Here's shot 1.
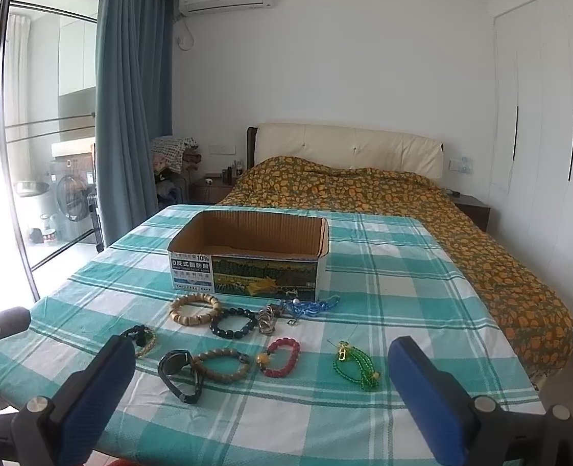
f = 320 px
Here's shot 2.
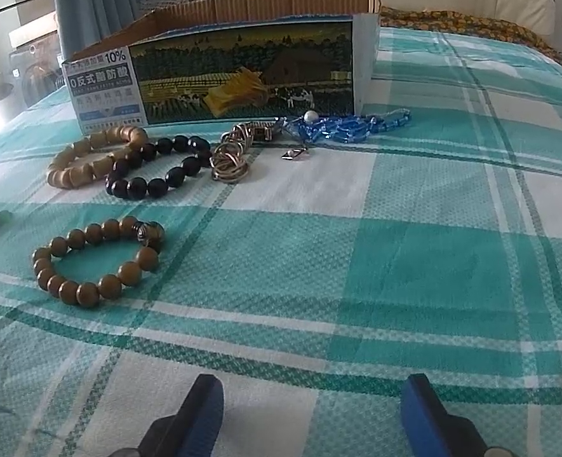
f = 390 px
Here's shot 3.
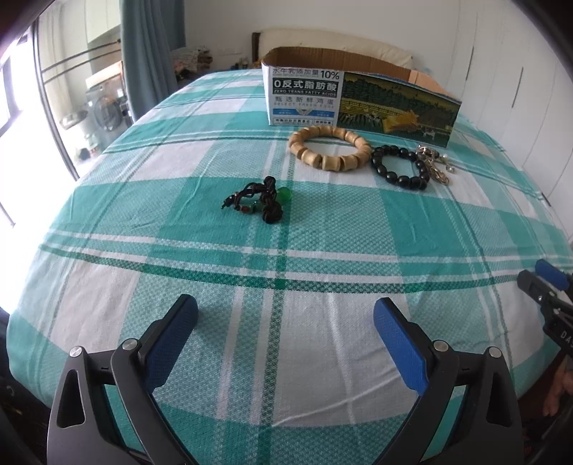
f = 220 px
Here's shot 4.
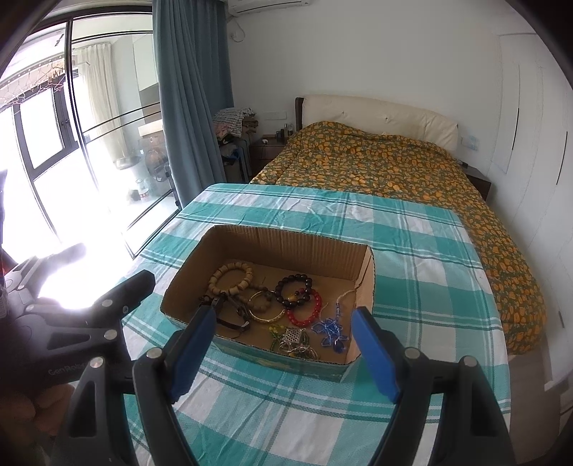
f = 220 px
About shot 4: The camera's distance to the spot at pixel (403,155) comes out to 1.59 metres.
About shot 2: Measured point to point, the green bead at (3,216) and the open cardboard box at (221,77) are 0.20 metres apart.
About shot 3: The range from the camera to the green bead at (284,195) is 0.16 metres.
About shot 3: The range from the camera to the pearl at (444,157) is 0.22 metres.
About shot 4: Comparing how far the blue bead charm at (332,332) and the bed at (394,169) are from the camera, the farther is the bed.
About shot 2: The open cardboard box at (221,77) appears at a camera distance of 0.29 metres.
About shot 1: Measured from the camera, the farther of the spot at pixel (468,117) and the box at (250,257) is the spot at pixel (468,117).
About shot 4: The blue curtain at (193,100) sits 1.38 metres from the camera.
